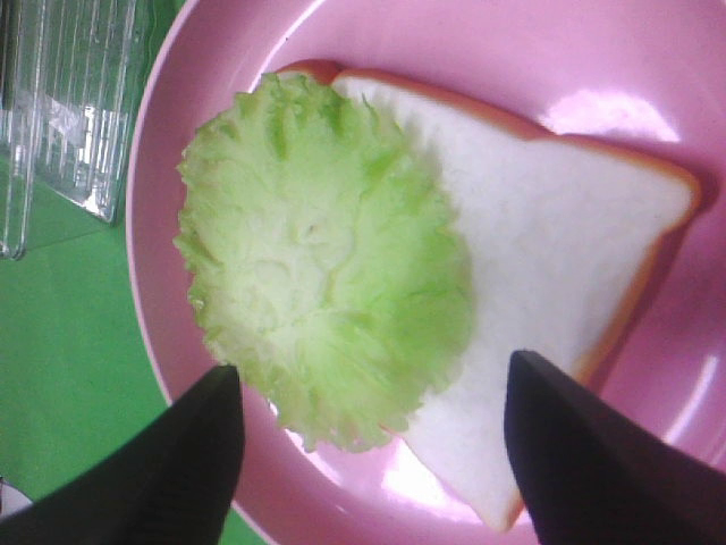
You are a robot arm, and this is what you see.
**Question:** Suppose the lens faces south horizontally: is the plate located at (629,73) more to the east or west of the image centre?
**Answer:** west

**Question:** Of the gripper's left or right sides in the wrist camera view, which one lacks the toy bread slice located at (565,218)?
**Answer:** left

**Question:** If you counted objects on each side of the photo's vertical midline, which side's count, left or right, would leave out the plate located at (629,73)?
**Answer:** left

